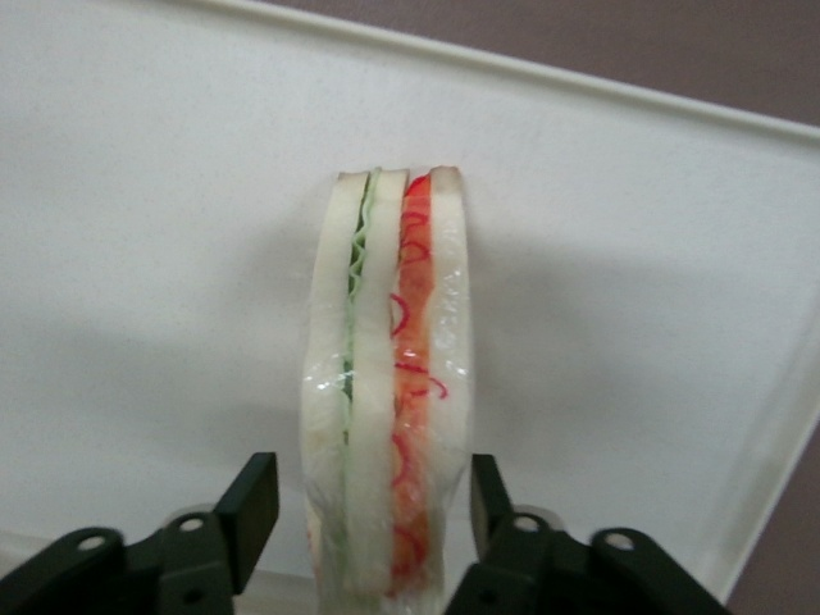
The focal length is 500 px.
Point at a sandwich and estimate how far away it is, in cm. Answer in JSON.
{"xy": [391, 360], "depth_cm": 14.4}
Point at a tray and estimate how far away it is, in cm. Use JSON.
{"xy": [155, 256], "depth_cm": 19.8}
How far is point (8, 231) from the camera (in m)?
0.194
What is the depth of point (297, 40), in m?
0.175
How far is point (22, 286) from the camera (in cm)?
20.1
